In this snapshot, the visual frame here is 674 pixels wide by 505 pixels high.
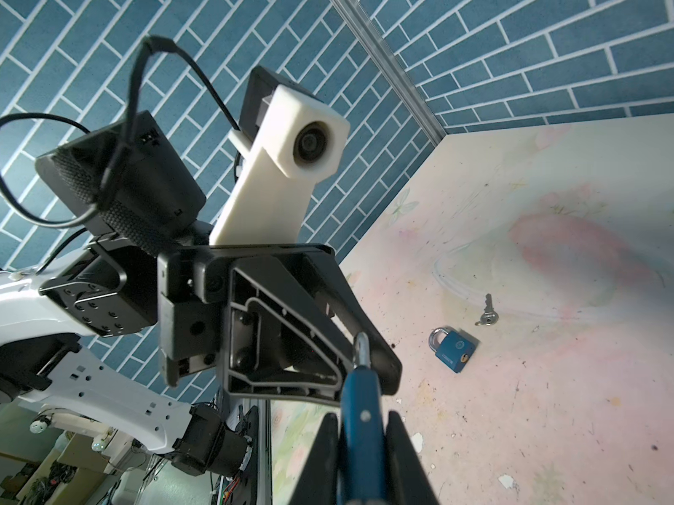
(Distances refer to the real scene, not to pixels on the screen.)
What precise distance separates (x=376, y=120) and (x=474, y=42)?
29.0 centimetres

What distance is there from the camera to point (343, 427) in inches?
3.15

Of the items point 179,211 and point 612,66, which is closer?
point 179,211

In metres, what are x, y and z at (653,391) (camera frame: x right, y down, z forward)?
(0.237, 0.096, 0.190)

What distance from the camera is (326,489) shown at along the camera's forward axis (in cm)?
6.4

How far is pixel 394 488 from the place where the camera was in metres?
0.059

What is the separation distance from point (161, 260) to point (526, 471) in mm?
300

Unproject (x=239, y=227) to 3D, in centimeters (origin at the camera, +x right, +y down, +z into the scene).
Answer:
(-4.5, -1.0, 13.8)

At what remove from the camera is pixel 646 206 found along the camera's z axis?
26.7cm

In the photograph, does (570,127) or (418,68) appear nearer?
(570,127)

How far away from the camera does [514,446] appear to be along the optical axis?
0.773 ft

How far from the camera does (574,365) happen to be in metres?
0.237

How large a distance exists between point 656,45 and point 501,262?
0.261 meters

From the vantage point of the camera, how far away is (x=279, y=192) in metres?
0.136

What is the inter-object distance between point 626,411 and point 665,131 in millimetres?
300

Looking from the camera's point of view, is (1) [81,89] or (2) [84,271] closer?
(2) [84,271]

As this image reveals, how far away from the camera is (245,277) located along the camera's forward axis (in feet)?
0.393
